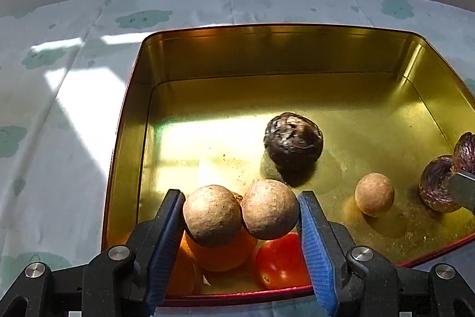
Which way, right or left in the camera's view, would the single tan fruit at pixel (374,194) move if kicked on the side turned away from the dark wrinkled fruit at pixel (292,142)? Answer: left
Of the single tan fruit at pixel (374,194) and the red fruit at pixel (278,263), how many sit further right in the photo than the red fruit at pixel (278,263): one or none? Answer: one
